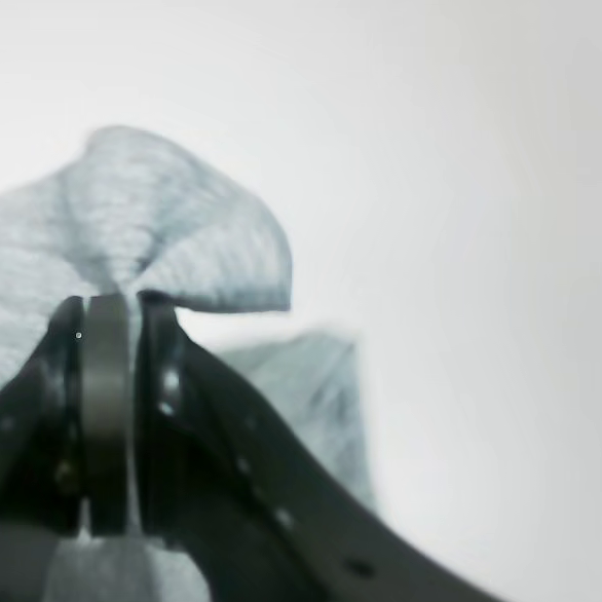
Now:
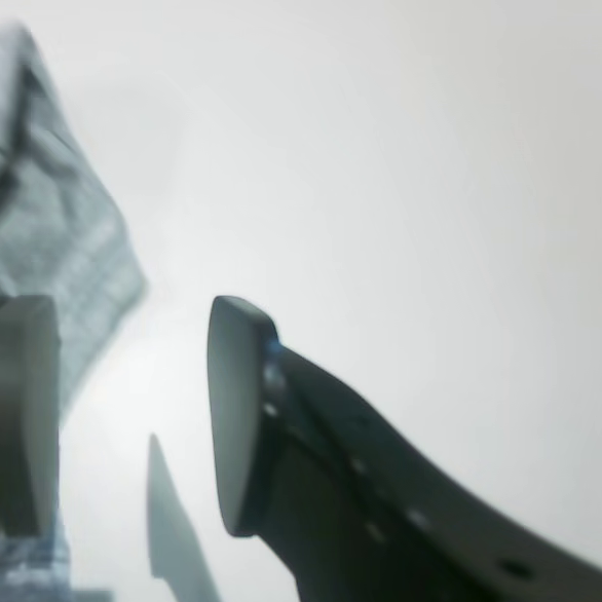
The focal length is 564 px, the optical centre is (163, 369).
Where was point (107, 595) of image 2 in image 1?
out of view
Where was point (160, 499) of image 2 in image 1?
out of view
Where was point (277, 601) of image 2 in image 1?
out of view
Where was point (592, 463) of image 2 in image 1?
out of view
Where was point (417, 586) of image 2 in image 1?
on the gripper
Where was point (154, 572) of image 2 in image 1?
out of view
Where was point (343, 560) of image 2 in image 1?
on the gripper
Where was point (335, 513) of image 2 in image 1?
on the gripper
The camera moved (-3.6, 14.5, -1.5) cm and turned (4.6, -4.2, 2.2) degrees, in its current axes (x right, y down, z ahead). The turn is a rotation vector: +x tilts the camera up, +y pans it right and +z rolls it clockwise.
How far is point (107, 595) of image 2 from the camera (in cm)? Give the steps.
In image 1: out of view, so can't triangulate
Depth: about 19.3 cm
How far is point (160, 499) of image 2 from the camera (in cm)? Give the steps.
In image 1: out of view, so can't triangulate
Depth: about 20.2 cm
